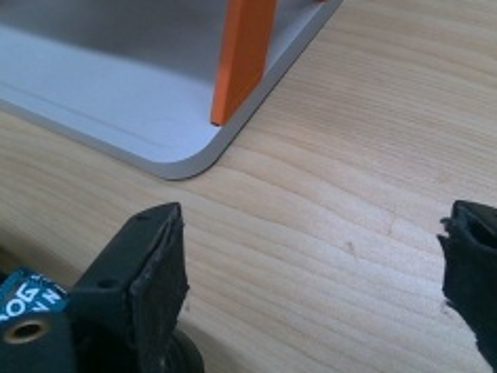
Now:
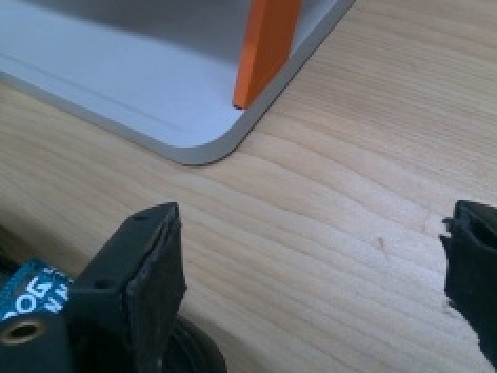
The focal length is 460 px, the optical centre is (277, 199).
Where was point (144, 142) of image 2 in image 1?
[128, 159]
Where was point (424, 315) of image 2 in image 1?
[390, 312]
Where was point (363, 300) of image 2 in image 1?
[333, 300]
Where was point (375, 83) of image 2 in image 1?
[345, 98]
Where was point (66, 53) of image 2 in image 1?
[53, 77]
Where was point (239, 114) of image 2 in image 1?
[216, 131]
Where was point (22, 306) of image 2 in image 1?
[11, 310]
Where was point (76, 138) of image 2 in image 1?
[64, 156]
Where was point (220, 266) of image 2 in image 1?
[200, 273]
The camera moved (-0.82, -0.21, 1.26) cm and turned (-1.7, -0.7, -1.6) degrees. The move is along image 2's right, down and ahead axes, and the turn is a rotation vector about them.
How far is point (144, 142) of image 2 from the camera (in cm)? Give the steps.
Same point in image 1: (128, 159)
Lens distortion: small
Corrected for the turn = (128, 159) rotated by (1.7, 0.7, 1.6) degrees = (135, 141)
Parallax in x = 135 − 144 = -9 px, too small to triangulate
Depth by eye ≈ 21.3 cm
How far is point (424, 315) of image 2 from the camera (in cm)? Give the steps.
Same point in image 1: (390, 312)
Lens distortion: small
Corrected for the turn = (390, 312) rotated by (1.7, 0.7, 1.6) degrees = (392, 301)
Parallax in x = 392 − 424 = -32 px
Pixels from centre = 392 − 277 = 115 px
Depth = (focal length × move right − pixels from centre × move ahead) ÷ parallax = (460 × (-0.82) − 115 × 1.26) ÷ (-32) = (-377.2 − 144.9) ÷ (-32) = -522.1 ÷ (-32) = 16.3 cm
